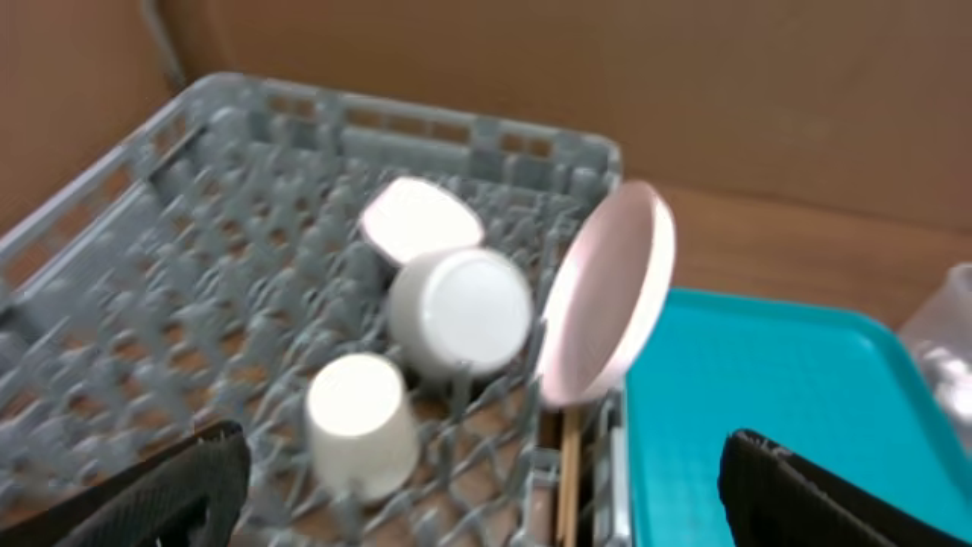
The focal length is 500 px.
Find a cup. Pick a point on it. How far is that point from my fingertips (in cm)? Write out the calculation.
Where the fingertips would meet: at (483, 449), depth ~ 9.5 cm
Cup: at (362, 418), depth ~ 29.1 cm
Forward = object depth - fingertip depth = 29.1 - 9.5 = 19.6 cm
Right of the fingertips ~ -7.3 cm
Down from the fingertips ~ 5.1 cm
Straight-line distance = sqrt(forward**2 + right**2 + down**2) = sqrt(19.6**2 + (-7.3)**2 + 5.1**2) = 21.5 cm
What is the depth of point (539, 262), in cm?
51.3
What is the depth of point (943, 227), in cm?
67.4
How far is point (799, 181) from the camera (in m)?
0.656
